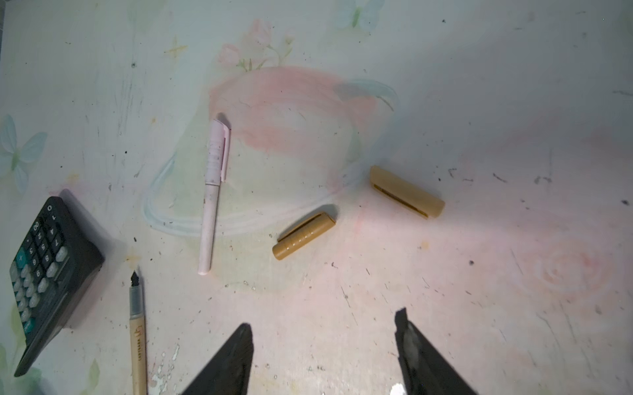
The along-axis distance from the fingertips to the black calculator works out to 129 millimetres.
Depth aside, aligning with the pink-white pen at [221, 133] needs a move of 93 millimetres to the left and 50 millimetres up.
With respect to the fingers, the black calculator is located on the left.
